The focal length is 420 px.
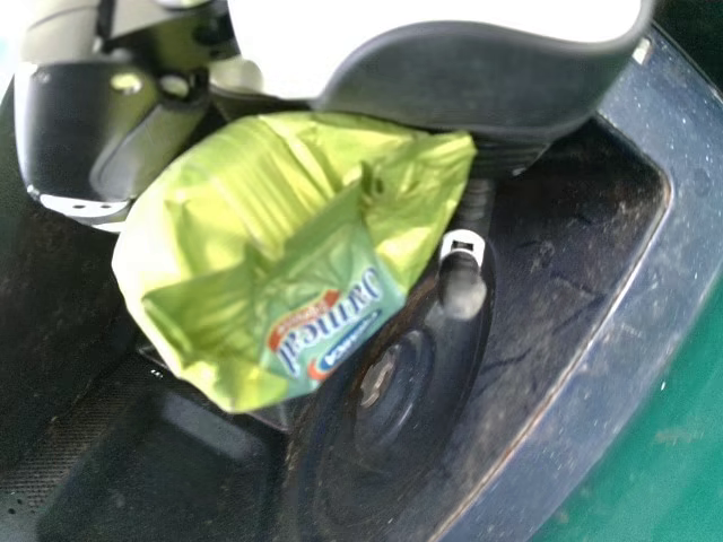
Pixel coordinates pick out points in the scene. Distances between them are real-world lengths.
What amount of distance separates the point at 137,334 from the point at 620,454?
1.315 feet

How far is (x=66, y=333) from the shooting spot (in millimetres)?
237

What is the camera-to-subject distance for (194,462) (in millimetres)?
311

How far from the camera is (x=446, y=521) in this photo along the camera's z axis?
0.127m

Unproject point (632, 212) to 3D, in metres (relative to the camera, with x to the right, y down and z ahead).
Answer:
(0.078, -0.017, 0.124)

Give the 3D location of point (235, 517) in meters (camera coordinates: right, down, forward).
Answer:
(-0.121, 0.197, 0.281)

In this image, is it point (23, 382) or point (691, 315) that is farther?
point (23, 382)

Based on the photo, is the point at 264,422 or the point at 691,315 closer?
the point at 691,315

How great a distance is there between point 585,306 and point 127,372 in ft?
1.239

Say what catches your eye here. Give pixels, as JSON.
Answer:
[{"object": "biscuit packet", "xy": [272, 250]}]

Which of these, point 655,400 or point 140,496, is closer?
point 655,400

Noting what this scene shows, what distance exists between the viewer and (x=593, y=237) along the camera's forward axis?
0.138 metres

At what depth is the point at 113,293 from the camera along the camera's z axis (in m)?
0.291

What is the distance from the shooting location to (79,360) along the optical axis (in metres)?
0.263

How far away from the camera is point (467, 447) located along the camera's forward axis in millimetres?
142

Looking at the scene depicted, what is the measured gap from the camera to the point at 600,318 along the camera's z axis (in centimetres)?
11.6

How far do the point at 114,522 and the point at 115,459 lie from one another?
57mm

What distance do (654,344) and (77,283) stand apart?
311mm
